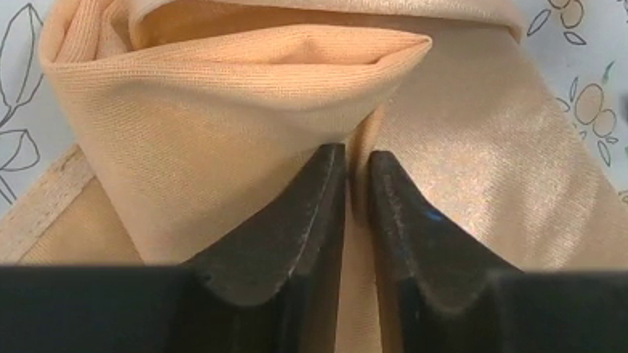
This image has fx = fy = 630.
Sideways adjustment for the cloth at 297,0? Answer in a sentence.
The left/right gap between the gripper fingers and the cloth at 297,0 measures 1.0 cm left.
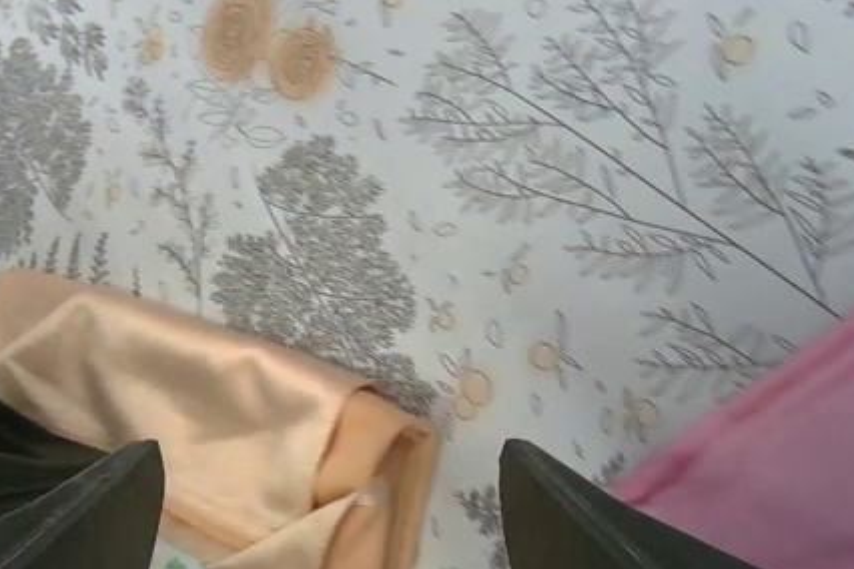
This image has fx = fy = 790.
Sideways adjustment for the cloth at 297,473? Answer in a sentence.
The left/right gap between the gripper fingers and the cloth at 297,473 measures 1.1 cm left.
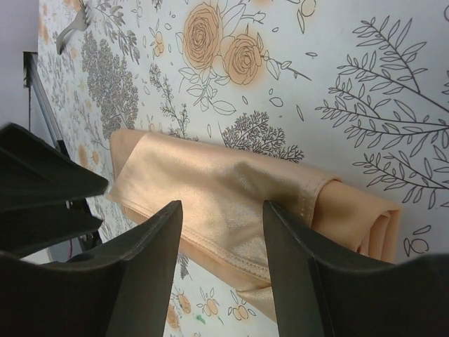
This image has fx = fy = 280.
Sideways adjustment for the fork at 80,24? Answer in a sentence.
The left/right gap between the gripper fingers and the fork at 80,24 measures 16.9 cm left.
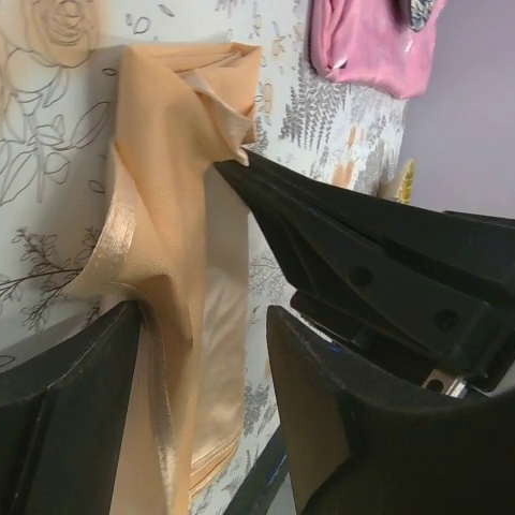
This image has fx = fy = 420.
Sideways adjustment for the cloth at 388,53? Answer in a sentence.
The left/right gap between the gripper fingers and the cloth at 388,53 measures 17.9 cm right.
